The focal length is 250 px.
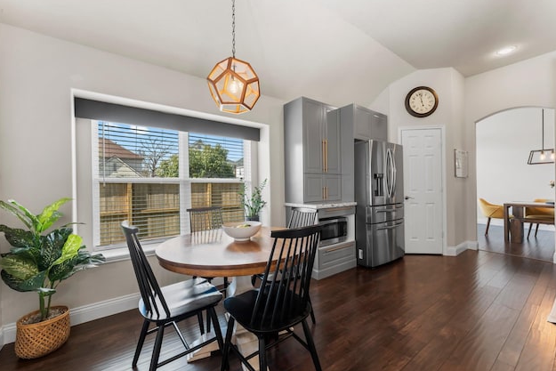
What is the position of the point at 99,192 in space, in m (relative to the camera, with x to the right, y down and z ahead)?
(-1.81, 0.07, 2.53)

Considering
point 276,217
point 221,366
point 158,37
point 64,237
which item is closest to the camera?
point 221,366

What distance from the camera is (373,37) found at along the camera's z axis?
130 inches

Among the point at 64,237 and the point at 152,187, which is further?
the point at 152,187

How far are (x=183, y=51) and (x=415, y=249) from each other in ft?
14.7

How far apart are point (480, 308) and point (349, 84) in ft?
10.7

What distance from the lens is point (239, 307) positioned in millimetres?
1543

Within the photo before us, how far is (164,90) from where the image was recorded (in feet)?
8.72

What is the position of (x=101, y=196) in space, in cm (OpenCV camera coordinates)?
(-180, 11, 255)

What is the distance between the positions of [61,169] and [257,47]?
7.51 ft

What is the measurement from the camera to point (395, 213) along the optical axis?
3.85 metres

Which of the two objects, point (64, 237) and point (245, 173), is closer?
point (64, 237)

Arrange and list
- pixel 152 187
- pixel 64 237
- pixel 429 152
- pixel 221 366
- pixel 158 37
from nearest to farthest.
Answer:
pixel 221 366
pixel 64 237
pixel 158 37
pixel 152 187
pixel 429 152

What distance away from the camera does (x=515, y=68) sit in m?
3.98

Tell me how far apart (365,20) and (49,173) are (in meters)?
3.56

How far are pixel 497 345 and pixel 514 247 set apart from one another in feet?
12.2

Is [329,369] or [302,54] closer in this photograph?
[329,369]

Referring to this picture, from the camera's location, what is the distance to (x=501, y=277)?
10.2 ft

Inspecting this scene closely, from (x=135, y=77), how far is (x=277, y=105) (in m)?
1.77

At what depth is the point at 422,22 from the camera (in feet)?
9.70

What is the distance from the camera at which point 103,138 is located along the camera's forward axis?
2.56m

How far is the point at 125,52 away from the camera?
7.86ft

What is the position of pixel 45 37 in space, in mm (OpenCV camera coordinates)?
(-1940, -1236, 2089)
